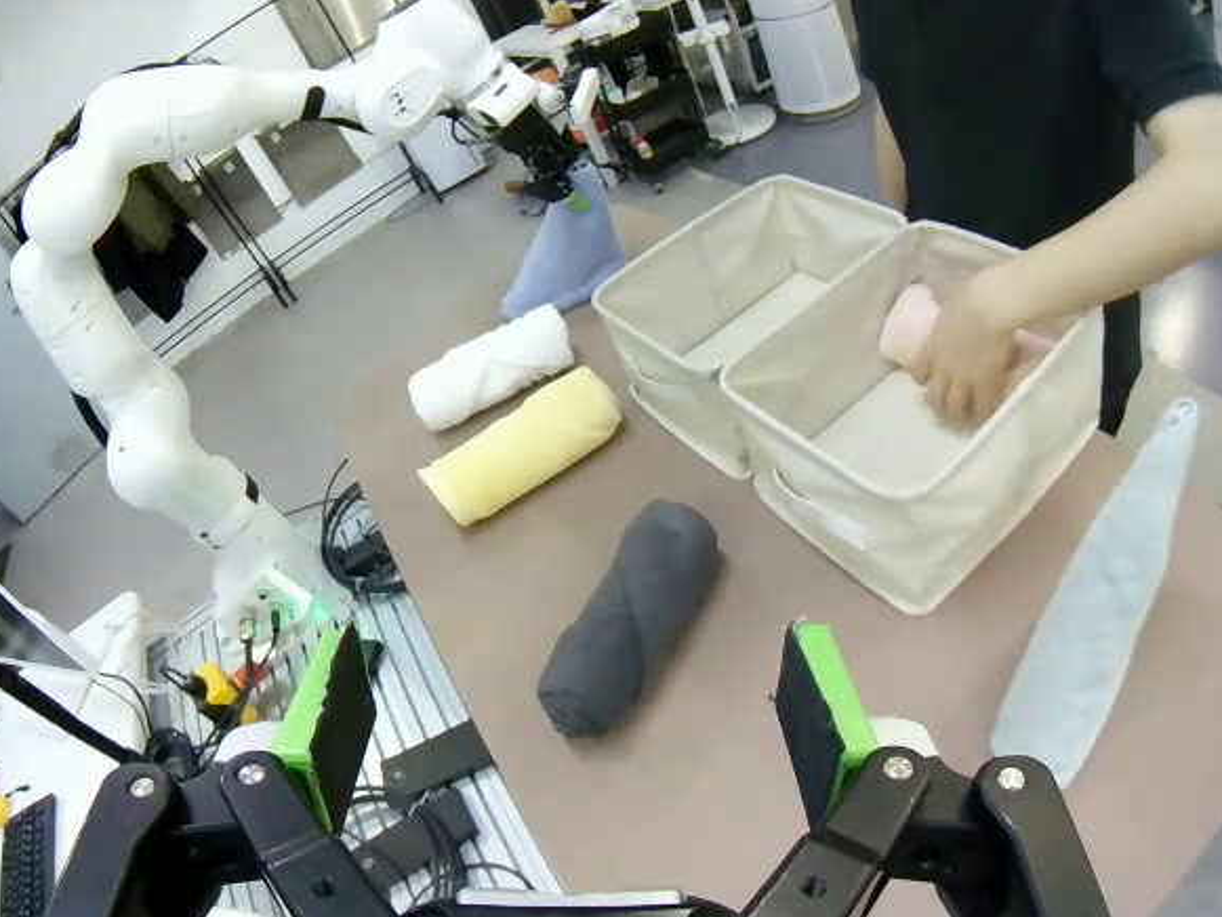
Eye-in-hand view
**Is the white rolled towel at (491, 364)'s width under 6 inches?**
Yes

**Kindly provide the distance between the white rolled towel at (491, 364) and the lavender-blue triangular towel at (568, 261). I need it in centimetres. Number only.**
19.8

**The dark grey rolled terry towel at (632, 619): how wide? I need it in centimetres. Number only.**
8.1

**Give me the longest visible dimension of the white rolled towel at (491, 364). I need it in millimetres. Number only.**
211

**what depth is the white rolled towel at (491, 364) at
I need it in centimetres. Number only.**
93.1

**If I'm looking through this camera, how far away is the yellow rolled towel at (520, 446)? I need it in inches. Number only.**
31.2

